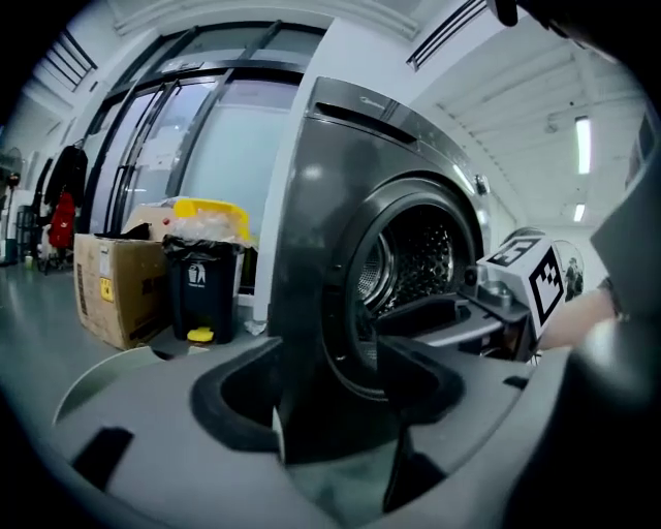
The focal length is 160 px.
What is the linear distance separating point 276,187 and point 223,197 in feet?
2.049

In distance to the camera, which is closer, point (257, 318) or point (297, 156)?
point (297, 156)

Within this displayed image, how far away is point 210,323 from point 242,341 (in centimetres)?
19.4

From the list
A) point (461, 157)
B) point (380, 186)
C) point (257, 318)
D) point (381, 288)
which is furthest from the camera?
point (257, 318)

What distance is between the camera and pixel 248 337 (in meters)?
0.770

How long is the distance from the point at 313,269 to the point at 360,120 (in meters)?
0.247

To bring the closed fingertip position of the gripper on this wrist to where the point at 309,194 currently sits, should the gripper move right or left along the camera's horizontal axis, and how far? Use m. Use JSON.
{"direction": "left", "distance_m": 0.036}

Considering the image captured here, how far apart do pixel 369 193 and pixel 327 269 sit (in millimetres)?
119

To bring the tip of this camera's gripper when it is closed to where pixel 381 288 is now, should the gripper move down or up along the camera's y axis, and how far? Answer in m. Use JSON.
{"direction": "down", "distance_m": 0.087}

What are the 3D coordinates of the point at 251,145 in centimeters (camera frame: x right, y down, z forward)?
(-75.5, -109.4, 116.3)

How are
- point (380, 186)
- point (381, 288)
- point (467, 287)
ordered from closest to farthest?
point (467, 287) < point (380, 186) < point (381, 288)

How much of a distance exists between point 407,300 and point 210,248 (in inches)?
35.48

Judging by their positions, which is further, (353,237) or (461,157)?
(461,157)

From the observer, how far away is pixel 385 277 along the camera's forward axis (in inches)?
30.37

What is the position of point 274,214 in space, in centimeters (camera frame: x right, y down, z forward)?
(-37.9, -31.0, 96.5)

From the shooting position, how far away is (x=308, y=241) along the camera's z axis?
188 millimetres

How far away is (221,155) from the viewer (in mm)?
1102

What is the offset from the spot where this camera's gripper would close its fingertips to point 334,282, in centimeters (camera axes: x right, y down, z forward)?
(-0.5, -2.5, 9.9)

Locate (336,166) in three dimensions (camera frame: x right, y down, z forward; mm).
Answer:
(6, -125, 187)

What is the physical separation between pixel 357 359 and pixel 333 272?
0.146 meters

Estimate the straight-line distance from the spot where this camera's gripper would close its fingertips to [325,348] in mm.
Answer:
127

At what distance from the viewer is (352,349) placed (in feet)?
0.720

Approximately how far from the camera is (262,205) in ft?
4.130

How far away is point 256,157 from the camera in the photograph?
3.907ft

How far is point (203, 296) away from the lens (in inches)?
23.58

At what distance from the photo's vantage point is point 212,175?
1.103 m

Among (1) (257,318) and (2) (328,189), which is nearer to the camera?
(2) (328,189)
